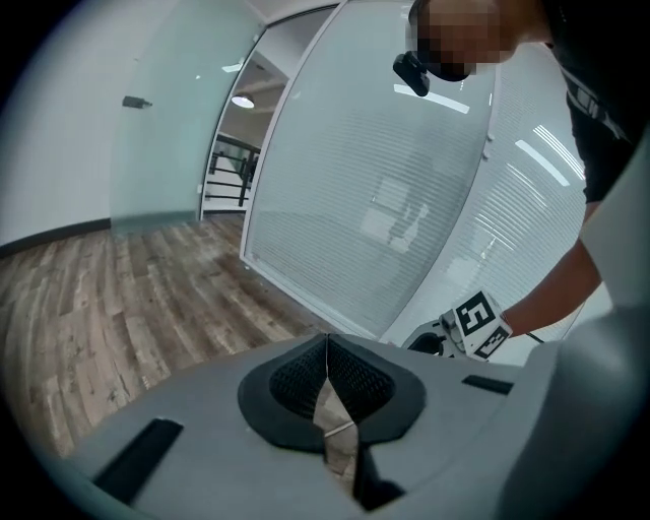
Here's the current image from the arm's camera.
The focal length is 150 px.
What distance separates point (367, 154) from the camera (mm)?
roughly 613 mm
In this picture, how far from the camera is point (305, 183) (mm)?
roughly 776 mm
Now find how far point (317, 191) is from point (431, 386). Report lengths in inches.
roughly 32.6 in
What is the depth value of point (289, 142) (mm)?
roughly 751 mm
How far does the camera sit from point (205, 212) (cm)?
roughly 157.2 cm
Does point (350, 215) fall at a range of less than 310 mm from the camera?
no
